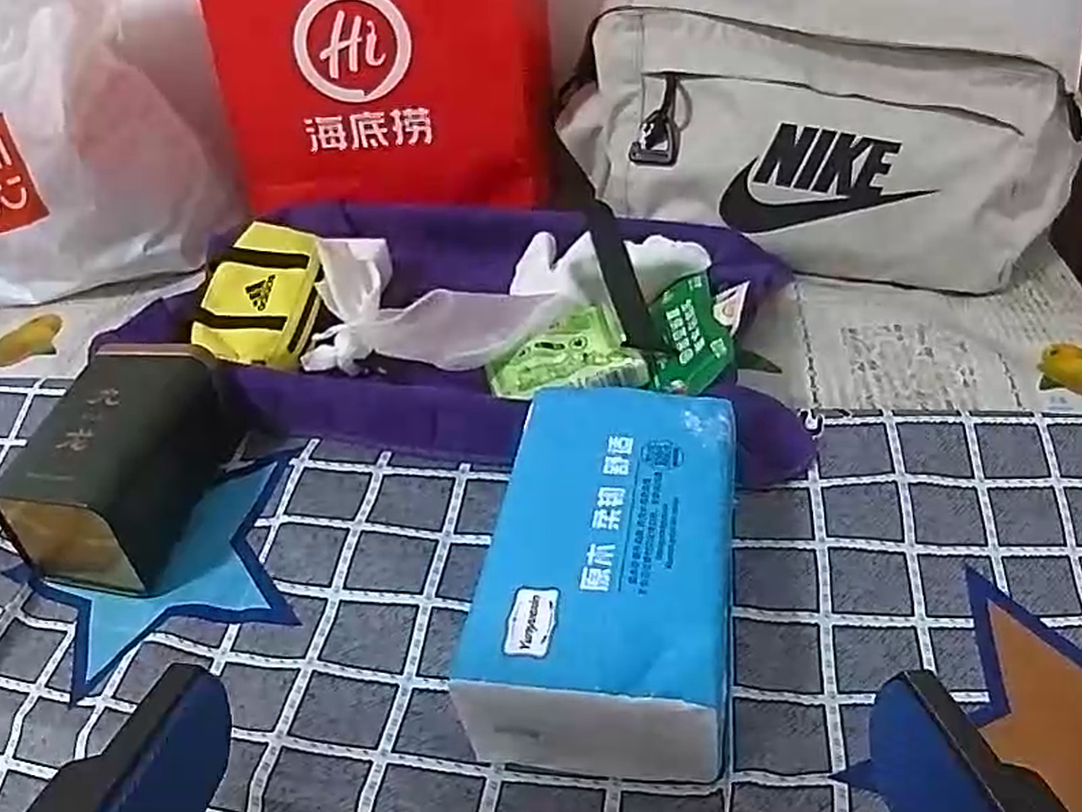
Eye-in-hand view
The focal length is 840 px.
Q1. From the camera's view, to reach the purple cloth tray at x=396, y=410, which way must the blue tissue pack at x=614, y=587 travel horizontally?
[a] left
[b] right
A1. a

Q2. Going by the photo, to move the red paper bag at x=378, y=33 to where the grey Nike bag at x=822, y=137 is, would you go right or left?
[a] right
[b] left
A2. a

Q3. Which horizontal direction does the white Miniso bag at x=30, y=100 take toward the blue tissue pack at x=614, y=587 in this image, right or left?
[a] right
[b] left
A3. a

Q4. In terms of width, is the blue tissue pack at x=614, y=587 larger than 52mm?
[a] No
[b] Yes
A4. b

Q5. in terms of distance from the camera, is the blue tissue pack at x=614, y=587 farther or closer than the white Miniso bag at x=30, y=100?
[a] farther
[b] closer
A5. b

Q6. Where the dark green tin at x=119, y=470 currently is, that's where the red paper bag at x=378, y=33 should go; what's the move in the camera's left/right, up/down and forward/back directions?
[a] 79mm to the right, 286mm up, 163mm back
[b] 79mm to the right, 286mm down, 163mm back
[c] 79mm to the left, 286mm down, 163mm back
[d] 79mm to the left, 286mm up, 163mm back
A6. c

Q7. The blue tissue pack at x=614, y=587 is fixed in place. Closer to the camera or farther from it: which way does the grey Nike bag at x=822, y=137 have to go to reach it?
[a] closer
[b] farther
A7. a

